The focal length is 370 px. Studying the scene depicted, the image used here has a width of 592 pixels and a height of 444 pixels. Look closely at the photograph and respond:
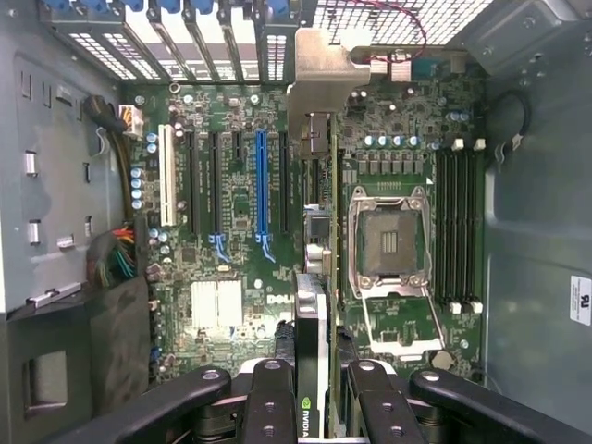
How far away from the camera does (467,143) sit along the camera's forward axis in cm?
32.4

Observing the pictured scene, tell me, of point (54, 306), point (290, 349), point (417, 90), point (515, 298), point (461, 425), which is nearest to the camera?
point (461, 425)

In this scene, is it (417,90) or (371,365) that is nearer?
(371,365)

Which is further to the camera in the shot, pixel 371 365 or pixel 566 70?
pixel 566 70

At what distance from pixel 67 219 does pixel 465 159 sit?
1.067 ft

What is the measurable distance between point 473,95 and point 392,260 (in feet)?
0.556

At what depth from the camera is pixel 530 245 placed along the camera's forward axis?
0.281 meters

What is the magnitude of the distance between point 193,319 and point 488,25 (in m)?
0.324

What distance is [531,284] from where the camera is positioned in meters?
0.280

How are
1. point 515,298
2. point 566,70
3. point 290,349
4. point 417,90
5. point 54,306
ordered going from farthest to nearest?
point 417,90 > point 515,298 > point 566,70 > point 54,306 > point 290,349

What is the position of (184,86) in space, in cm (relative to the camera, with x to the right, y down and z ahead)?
(-9.7, -12.3, 31.8)

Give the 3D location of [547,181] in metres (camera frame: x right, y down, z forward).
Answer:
(0.183, -0.032, 0.261)

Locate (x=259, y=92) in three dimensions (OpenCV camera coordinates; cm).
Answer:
(-3.2, -11.8, 32.3)

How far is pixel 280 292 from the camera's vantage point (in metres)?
0.333

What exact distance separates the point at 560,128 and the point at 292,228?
0.696 feet

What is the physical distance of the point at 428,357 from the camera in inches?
13.59

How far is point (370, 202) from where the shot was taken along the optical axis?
33.1 centimetres

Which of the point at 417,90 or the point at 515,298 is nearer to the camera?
the point at 515,298

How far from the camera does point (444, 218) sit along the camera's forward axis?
1.106ft

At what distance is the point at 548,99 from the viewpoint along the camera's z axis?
257 mm

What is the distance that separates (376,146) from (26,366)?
295mm

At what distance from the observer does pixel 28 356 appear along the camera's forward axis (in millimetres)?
185

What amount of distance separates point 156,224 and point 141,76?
0.124 metres
